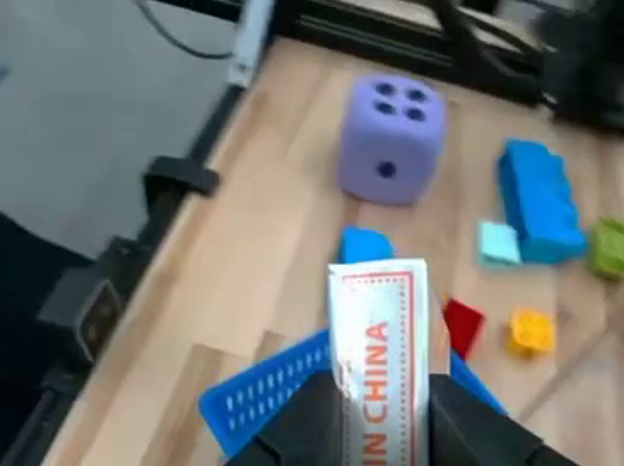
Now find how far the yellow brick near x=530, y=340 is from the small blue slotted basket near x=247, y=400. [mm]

222

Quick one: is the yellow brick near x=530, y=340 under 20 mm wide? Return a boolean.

False

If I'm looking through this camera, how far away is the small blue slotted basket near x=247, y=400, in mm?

322

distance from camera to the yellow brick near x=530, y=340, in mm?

416

